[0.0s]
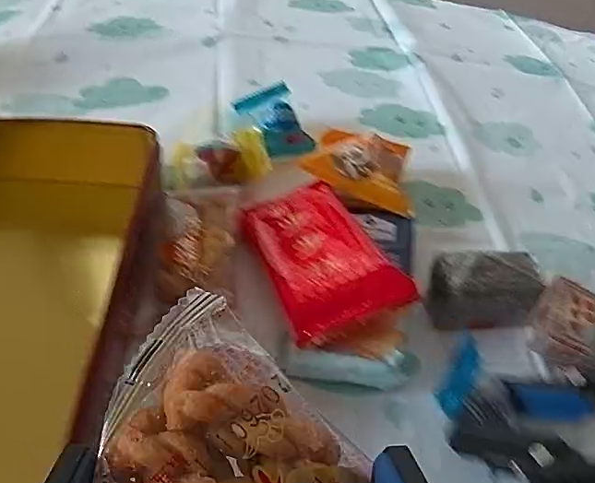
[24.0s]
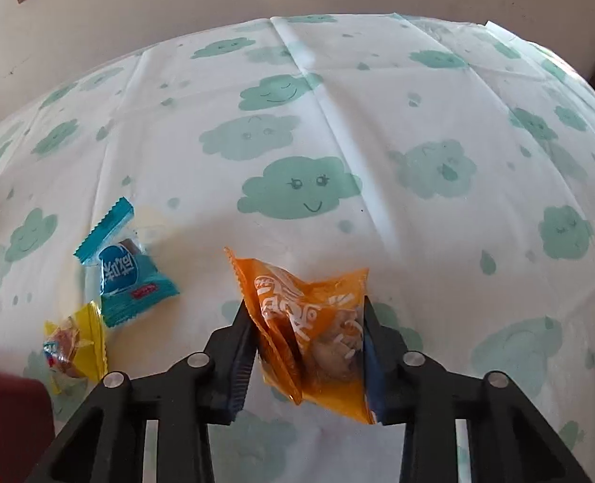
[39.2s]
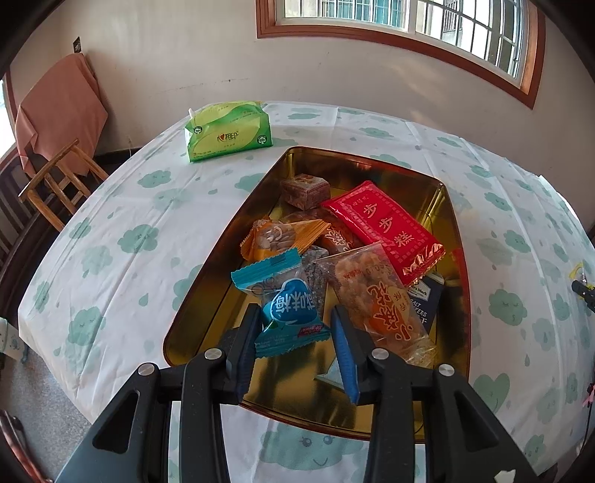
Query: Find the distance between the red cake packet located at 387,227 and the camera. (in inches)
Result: Roughly 7.1 inches from the viewpoint.
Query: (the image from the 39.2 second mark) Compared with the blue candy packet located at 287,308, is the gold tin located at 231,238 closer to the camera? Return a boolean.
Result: False
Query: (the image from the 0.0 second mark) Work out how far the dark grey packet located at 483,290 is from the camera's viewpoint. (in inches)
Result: 10.7 inches or so.
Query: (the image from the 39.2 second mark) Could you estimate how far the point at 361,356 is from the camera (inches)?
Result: Its depth is about 2.8 inches.
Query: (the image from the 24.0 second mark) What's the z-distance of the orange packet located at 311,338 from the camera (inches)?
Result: 3.6 inches from the camera.
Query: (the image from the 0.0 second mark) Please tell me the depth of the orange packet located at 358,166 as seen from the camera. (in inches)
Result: Its depth is about 13.0 inches.
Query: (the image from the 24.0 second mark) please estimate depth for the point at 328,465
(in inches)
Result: Depth: 3.8 inches.
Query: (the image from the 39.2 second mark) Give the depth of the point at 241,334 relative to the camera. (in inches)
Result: It's 3.4 inches away.
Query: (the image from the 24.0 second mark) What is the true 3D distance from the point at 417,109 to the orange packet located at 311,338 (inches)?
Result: The distance is about 7.4 inches.
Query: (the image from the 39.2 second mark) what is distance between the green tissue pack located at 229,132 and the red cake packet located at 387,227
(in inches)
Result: Looks like 10.3 inches.
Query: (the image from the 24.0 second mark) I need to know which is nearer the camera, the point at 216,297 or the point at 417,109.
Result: The point at 216,297 is nearer.
